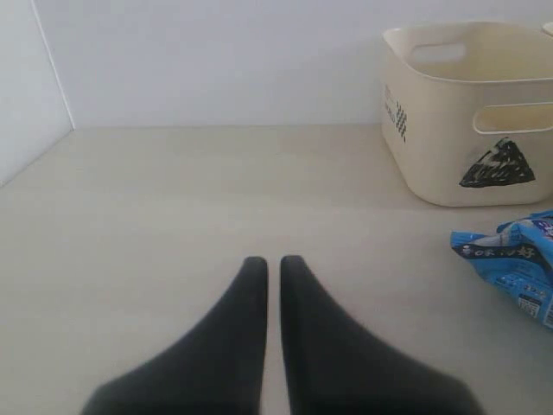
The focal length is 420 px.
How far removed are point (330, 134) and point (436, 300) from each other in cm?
34.1

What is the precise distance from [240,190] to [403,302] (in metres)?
0.24

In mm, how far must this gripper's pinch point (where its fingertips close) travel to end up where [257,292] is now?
29

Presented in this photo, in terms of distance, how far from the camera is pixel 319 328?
7.7 centimetres

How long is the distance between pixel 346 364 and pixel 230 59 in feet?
1.98

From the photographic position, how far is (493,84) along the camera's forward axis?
1.189ft

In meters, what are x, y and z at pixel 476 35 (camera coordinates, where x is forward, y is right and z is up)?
(0.570, 0.268, 0.202)

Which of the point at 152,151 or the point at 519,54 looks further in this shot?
the point at 152,151

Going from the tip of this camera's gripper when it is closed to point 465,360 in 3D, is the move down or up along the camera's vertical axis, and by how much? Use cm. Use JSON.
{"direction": "down", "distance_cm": 8.7}

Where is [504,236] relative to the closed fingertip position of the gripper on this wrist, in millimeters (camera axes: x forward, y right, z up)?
(184, 161, -2)

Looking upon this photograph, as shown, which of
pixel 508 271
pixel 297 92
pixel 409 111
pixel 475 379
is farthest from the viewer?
pixel 297 92

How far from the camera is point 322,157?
22.54 inches

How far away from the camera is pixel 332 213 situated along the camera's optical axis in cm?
45.9

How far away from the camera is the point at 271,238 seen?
429mm

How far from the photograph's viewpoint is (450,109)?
0.39 m

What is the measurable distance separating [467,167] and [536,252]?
0.15 m

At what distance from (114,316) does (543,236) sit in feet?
1.05

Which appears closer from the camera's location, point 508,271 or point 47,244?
point 508,271

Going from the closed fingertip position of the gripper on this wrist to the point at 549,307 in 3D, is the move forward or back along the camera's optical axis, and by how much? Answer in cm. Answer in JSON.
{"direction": "forward", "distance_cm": 16.4}

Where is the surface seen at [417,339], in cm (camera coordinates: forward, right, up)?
(31.5, 10.5, -11.1)

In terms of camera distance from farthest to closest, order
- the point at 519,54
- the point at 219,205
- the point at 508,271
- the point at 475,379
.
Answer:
the point at 519,54 → the point at 219,205 → the point at 508,271 → the point at 475,379

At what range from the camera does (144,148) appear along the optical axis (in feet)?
2.07

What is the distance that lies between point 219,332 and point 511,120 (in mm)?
537

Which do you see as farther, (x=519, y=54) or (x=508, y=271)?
(x=519, y=54)

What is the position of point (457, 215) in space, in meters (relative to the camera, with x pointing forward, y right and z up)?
(0.443, 0.189, -0.028)

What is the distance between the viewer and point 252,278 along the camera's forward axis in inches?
3.91

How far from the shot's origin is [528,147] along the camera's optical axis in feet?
1.31
